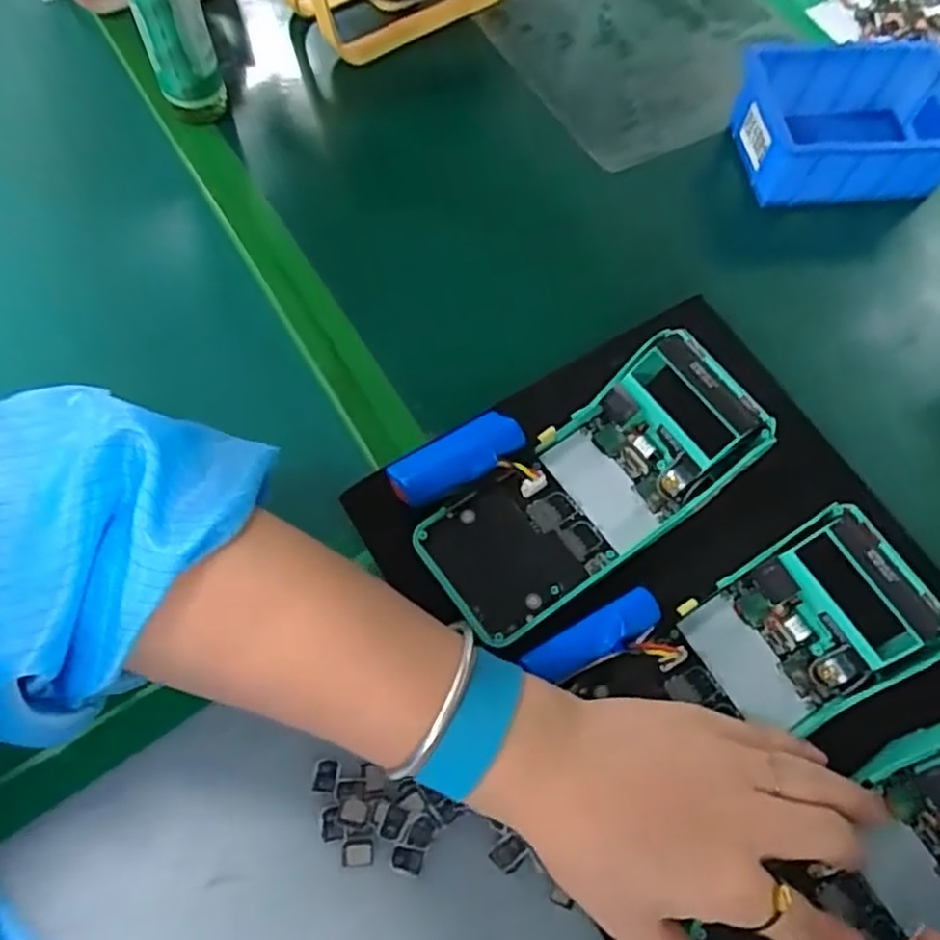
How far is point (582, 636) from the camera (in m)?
0.309
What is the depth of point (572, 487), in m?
0.311
